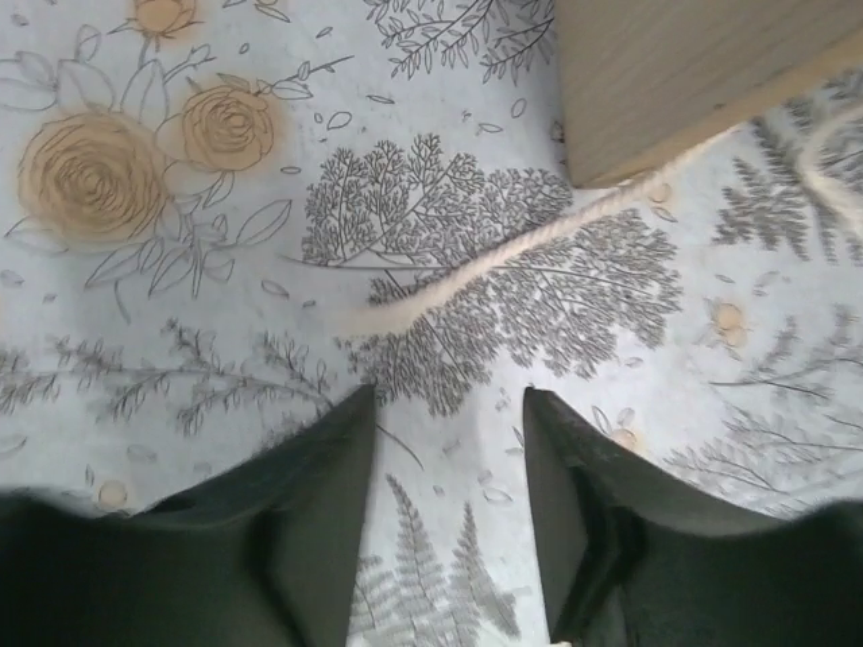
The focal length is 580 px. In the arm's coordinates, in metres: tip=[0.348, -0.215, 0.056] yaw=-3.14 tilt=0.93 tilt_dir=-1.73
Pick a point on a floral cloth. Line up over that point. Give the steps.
Floral cloth: at (189, 171)
Going straight down, the gripper lands at: (425, 392)
Gap right in the image ~ -0.073 m
Gap up in the image ~ 0.066 m
Image right, in the arm's axes = (cos(yaw), sin(yaw)) = (cos(-3.14), sin(-3.14)) = (-1.000, -0.002)
Image up, in the arm's axes = (-sin(yaw), cos(yaw)) = (0.002, -1.000)
Move = gap right * image right + gap up * image up = -0.073 * (-1.000, -0.002) + 0.066 * (0.002, -1.000) = (0.073, -0.066) m
Target = tip + move = (0.348, -0.215) + (0.073, -0.066) = (0.421, -0.281) m
Distance to move = sqrt(0.073**2 + (-0.066)**2) = 0.098 m
Lined up before the move (within 0.02 m)? 0.098 >= 0.02, so no
